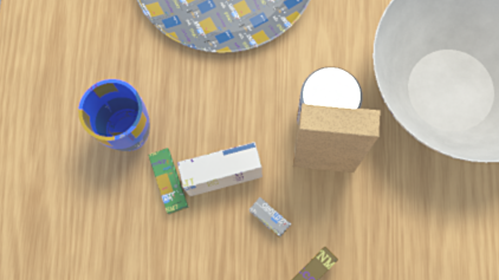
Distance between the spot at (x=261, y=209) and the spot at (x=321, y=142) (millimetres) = 156 millimeters
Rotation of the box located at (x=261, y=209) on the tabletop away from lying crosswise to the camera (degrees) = 41 deg
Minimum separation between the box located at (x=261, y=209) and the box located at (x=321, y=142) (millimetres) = 60 millimeters
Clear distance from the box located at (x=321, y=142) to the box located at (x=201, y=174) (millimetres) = 42 millimeters
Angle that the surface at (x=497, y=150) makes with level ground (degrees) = 64 deg
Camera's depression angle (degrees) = 77 deg
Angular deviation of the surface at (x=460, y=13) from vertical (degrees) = 31 deg
